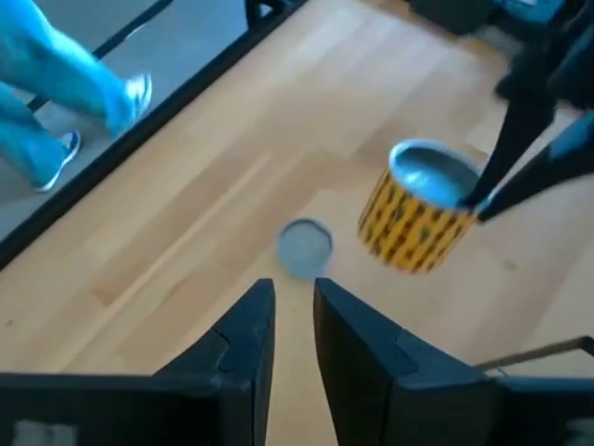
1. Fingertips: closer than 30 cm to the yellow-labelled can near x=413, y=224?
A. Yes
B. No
A. Yes
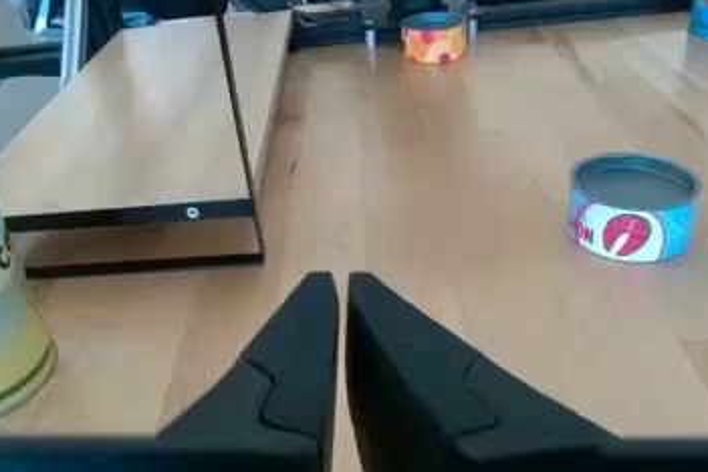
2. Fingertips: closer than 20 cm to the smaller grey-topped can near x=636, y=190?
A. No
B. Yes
A. No
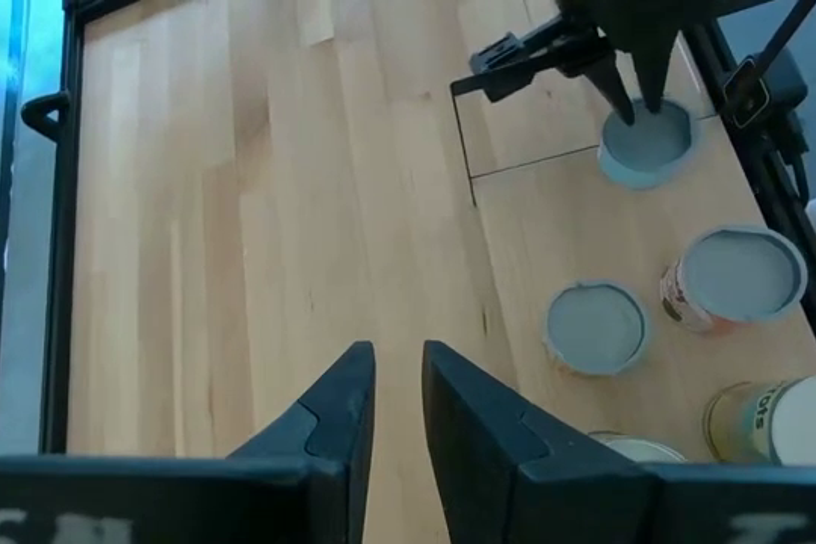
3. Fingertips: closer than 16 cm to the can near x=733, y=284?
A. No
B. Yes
A. No
